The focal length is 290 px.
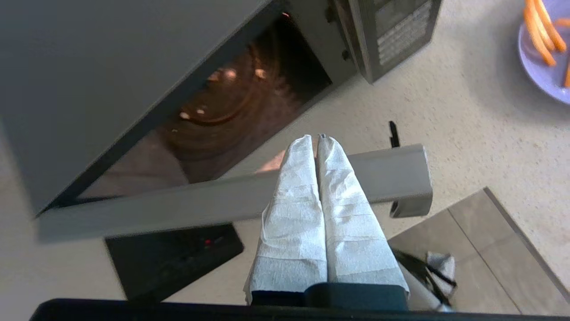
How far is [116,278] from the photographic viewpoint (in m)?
0.627

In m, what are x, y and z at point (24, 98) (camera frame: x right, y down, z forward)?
(-0.282, -0.069, 0.305)

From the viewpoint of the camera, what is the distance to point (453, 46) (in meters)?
0.414

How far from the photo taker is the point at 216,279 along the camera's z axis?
534 mm

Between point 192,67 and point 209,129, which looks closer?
point 192,67

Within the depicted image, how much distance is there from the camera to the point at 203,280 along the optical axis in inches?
21.43

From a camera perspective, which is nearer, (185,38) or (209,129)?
(185,38)

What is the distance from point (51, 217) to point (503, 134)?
55.9 cm

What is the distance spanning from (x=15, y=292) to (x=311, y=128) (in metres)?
0.904

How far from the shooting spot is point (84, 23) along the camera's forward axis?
271mm

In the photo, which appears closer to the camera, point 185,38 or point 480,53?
point 185,38

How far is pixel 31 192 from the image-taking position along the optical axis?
0.298 meters

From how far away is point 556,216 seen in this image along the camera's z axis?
14.90 inches

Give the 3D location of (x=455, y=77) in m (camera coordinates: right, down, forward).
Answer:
(0.245, -0.123, 0.413)

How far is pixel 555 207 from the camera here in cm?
37.9

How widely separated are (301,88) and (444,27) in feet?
0.746

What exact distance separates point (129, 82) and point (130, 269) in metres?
0.505
